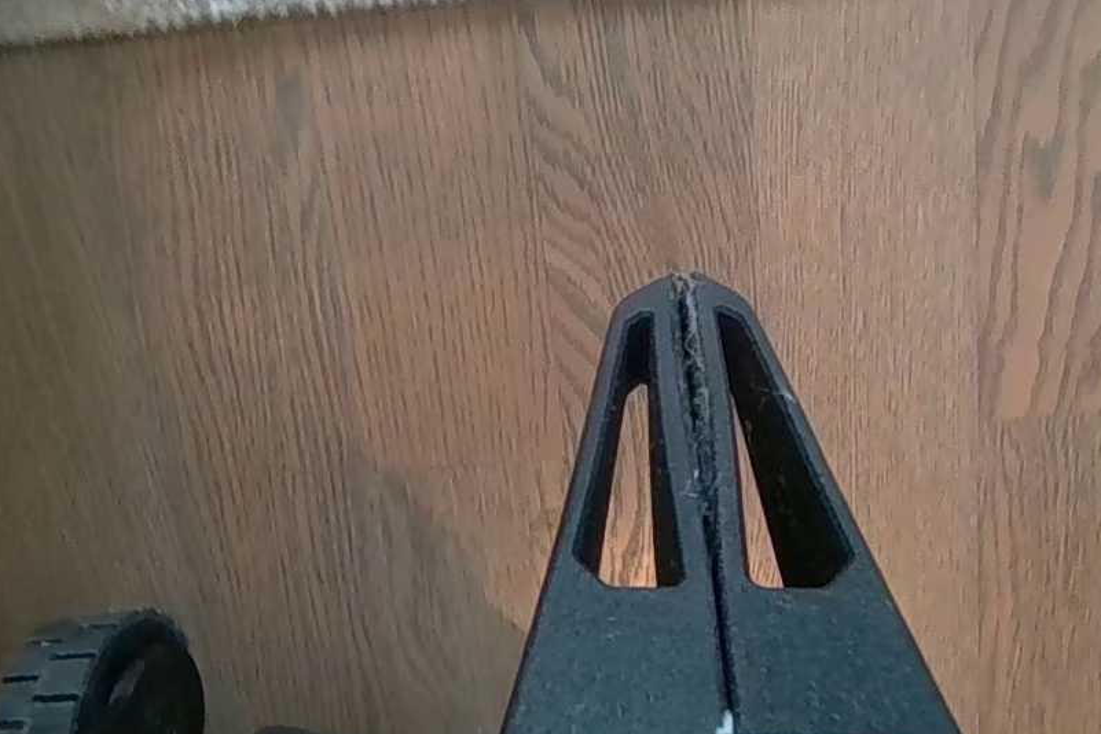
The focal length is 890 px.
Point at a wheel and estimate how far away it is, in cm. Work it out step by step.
Location: (102, 681)
Opposite edges: (0, 686), (200, 676)
Apparent size = √((200 − 0)² + (686 − 676)²) = 200 px
Actual size ≈ 11.0 cm
Distance from the camera = focal length × actual size ÷ apparent size = 890 × 11.0 ÷ 200 = 49.0 cm
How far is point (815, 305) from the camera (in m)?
0.514
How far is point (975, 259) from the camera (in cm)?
50.6
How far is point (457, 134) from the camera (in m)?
0.504
